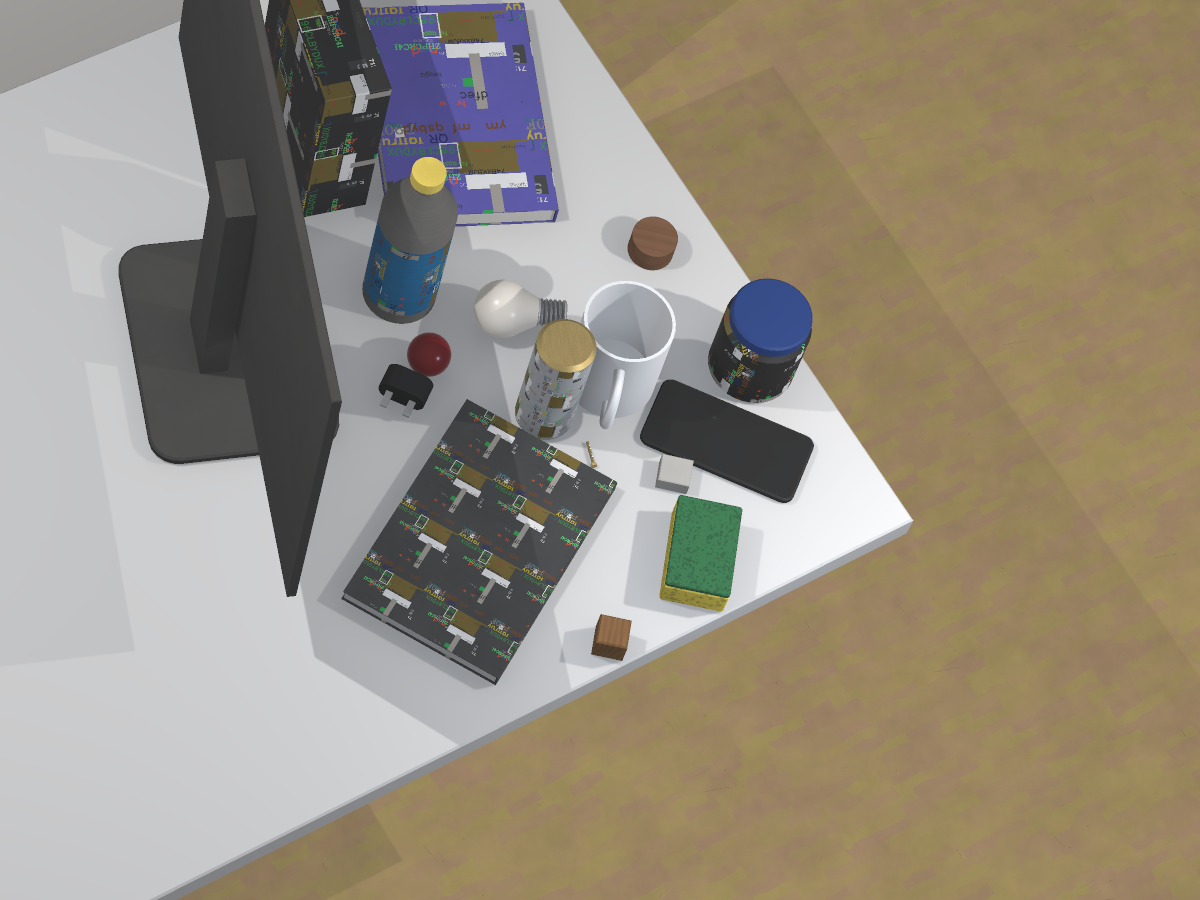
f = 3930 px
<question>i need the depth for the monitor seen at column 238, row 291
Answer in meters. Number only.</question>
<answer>3.4</answer>
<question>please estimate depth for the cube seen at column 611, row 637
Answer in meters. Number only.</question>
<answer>3.4</answer>
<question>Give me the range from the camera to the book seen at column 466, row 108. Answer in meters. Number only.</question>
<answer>3.6</answer>
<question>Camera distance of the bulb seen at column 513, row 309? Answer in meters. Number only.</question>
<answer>3.5</answer>
